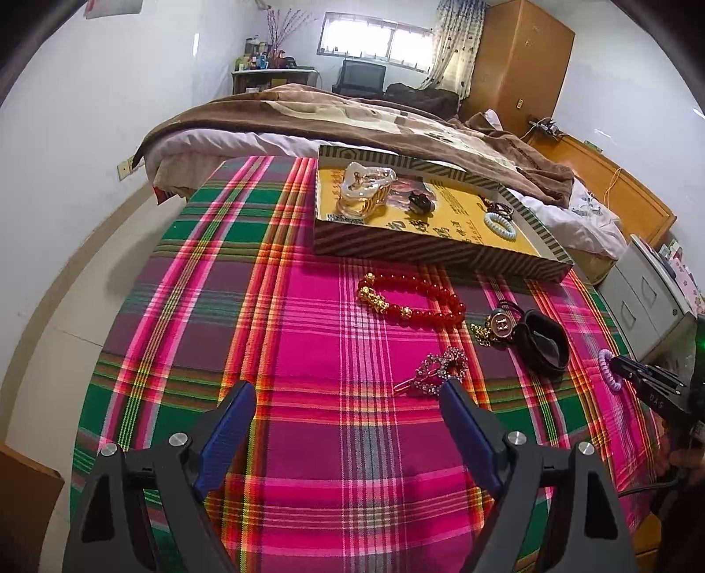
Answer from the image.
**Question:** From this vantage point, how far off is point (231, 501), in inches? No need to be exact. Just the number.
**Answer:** 4

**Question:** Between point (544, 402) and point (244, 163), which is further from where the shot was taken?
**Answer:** point (244, 163)

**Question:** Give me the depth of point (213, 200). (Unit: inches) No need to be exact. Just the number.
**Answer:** 11

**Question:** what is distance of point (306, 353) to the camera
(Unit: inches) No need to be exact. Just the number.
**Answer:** 6

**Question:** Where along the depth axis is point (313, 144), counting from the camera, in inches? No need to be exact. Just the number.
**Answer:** 23

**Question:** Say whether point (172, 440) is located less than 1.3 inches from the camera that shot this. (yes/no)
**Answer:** No.

